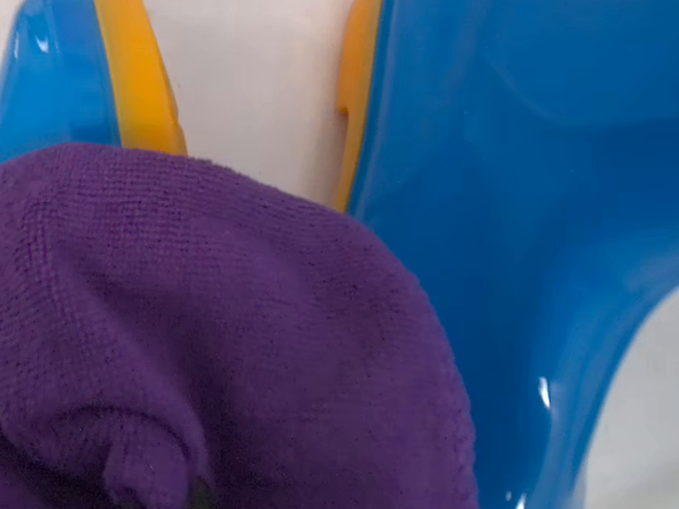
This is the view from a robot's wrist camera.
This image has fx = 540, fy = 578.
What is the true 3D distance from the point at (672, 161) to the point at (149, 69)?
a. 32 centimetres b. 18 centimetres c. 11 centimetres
c.
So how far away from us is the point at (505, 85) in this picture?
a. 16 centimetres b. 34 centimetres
a.
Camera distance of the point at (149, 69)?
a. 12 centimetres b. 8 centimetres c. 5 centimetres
a.
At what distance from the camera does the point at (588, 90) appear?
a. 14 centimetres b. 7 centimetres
a.
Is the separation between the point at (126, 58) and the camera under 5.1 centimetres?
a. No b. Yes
a.
